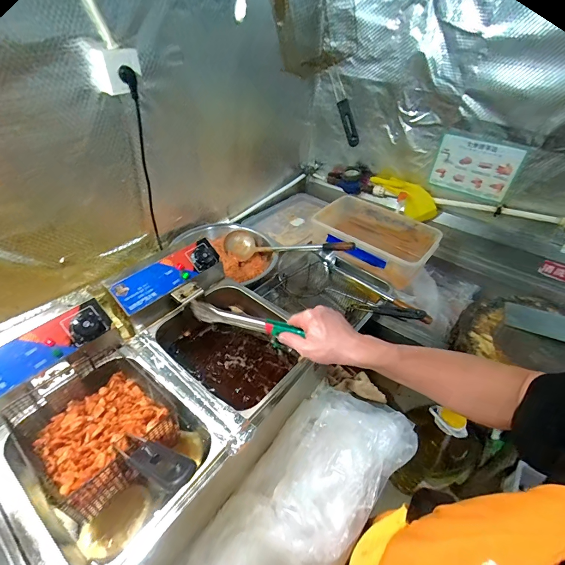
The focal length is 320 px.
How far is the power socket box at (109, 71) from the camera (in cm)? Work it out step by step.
Opposite edges: (90, 71), (141, 71)
True span: about 10.8 cm
Apparent span = 141 - 90 = 51 px
Depth = focal length * true span / apparent span = 320 * 10.8 / 51 = 67.8 cm
